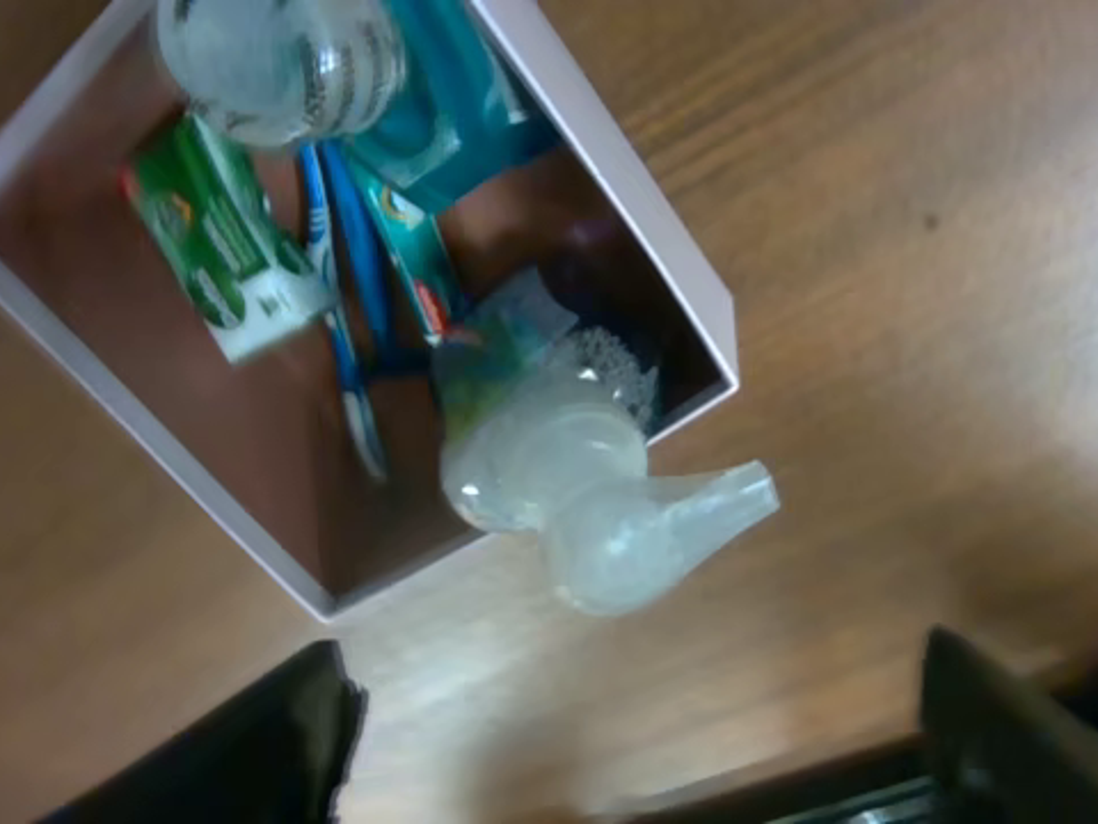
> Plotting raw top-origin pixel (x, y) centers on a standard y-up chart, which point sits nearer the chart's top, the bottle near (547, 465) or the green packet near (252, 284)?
the bottle
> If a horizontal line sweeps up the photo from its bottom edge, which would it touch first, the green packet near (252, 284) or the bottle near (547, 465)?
the bottle
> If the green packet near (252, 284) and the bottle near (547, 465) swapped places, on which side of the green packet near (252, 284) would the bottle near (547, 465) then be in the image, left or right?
left
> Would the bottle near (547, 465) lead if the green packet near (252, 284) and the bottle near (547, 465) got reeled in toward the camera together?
yes
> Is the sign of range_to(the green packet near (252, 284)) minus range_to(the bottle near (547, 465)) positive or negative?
positive
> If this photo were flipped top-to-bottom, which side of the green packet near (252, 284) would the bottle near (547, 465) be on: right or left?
right
